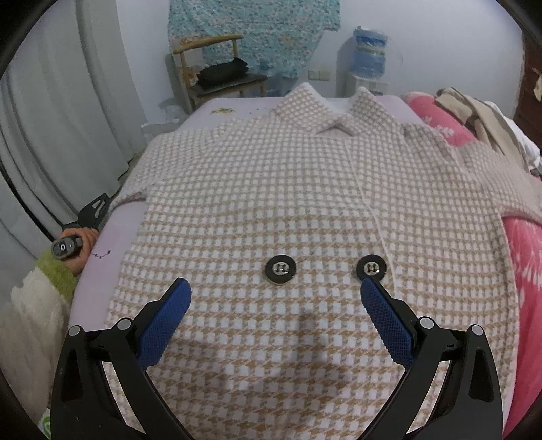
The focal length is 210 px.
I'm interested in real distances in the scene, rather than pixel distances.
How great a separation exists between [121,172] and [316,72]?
1520 millimetres

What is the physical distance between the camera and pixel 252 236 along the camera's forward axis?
0.175 metres

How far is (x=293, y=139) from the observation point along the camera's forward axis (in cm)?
26.2

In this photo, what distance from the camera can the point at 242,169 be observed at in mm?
238

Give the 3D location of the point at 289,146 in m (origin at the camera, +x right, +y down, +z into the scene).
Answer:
(0.017, -0.096, 0.254)

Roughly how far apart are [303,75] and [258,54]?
359 mm

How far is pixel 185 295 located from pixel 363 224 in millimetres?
151

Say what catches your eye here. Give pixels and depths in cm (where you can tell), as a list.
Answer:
- water dispenser [369,58]
- pink blanket [522,257]
- lilac bed [102,271]: 16.5 cm
- wooden chair [248,81]: 83.0 cm

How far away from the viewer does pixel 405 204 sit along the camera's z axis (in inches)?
7.45

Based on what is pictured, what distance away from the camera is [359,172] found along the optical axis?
0.220 metres

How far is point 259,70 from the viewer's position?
1.173 m

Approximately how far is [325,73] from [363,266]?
153.1 centimetres

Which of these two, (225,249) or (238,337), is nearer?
(238,337)

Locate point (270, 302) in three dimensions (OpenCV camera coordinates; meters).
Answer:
(-0.004, 0.056, 0.138)

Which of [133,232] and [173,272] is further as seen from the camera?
[133,232]

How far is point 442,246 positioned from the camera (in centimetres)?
14.8

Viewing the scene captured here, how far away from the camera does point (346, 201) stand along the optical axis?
194mm

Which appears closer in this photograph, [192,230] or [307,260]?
[307,260]
